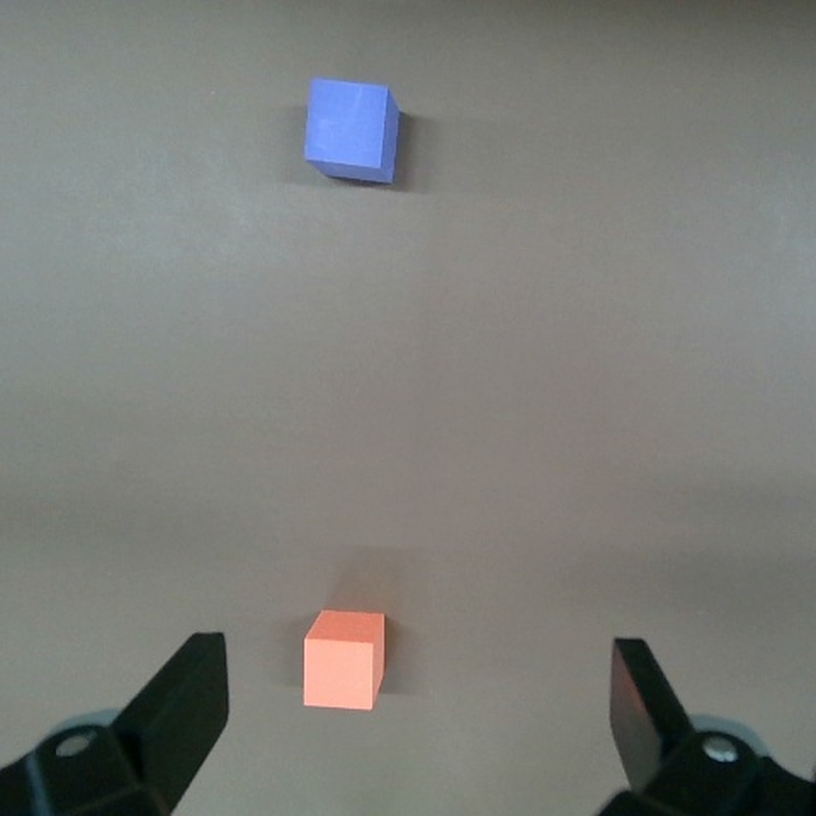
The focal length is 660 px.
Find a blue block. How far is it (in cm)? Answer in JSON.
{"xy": [352, 123], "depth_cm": 50.3}
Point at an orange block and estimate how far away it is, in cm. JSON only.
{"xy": [345, 641], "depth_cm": 56.5}
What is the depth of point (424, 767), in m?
0.641
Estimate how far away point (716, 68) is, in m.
0.542
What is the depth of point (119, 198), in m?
0.571
